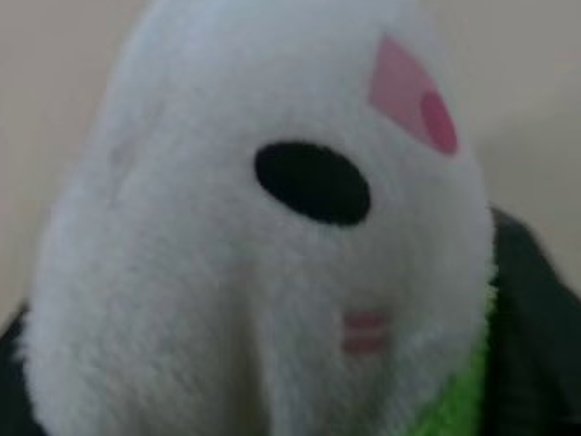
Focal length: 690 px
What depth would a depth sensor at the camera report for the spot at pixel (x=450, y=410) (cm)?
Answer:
about 6.8 cm
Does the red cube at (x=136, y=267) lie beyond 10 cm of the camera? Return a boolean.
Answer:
red cube not found
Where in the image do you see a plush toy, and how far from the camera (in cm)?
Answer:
(x=265, y=260), 5.9 cm
